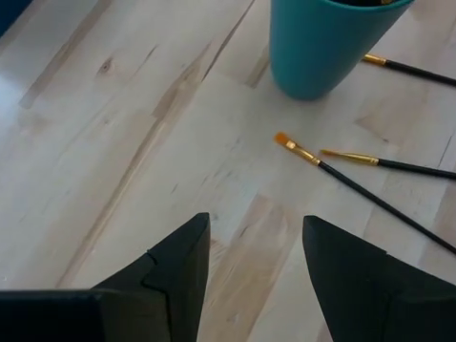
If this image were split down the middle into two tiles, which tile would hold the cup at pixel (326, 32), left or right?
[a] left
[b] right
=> b
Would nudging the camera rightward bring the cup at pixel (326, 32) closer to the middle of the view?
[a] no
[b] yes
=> b
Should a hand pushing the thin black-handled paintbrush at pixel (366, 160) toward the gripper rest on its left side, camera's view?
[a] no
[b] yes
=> a
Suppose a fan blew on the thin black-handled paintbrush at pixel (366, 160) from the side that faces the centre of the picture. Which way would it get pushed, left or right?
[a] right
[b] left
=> a
